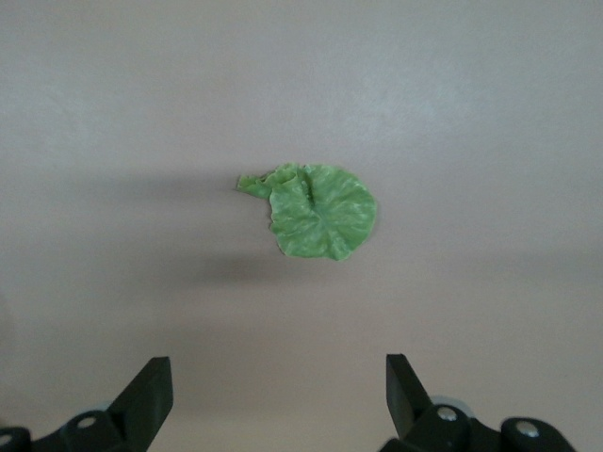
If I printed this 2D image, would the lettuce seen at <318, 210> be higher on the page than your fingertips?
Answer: yes
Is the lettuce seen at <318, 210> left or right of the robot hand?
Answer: right
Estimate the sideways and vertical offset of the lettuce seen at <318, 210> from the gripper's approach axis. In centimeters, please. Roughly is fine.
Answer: right 3 cm and up 5 cm
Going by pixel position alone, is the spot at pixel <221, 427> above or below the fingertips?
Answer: below
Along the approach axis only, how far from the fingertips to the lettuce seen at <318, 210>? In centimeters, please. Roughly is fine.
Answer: 25 cm
